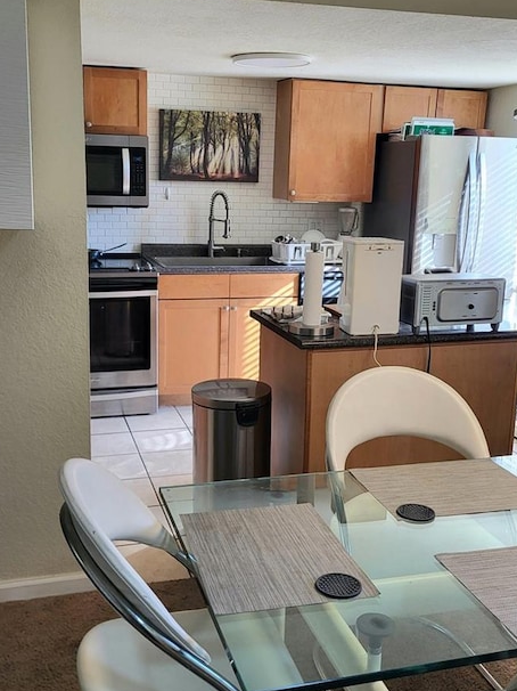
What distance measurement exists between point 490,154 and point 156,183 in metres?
2.15

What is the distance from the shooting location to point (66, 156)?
236cm

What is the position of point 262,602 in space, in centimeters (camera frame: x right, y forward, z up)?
(1, 140, -48)

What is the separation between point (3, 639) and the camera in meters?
2.39

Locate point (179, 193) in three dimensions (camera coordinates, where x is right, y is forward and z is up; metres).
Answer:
(-0.54, 5.08, 1.04)

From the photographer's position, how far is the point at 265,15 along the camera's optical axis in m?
2.72

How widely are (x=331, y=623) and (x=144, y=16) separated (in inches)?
91.8

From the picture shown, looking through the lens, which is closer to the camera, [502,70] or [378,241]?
[378,241]

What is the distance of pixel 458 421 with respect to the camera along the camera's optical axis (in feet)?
7.66

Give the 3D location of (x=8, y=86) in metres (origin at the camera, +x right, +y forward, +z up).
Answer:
(-0.69, 2.05, 0.72)

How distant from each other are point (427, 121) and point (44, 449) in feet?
10.6

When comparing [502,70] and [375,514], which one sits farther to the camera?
[502,70]

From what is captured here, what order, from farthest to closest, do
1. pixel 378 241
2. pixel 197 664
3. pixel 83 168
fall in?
pixel 378 241 → pixel 83 168 → pixel 197 664

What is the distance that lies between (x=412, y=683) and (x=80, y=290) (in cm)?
161

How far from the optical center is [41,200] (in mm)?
2365

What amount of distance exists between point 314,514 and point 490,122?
13.4 feet

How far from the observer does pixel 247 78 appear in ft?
16.3

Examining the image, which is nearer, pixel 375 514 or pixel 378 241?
pixel 375 514

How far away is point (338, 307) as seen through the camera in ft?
10.2

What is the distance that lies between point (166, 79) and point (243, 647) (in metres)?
4.27

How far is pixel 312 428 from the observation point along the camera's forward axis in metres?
2.85

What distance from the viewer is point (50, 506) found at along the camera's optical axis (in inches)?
102

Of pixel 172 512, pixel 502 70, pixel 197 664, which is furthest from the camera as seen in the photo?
pixel 502 70
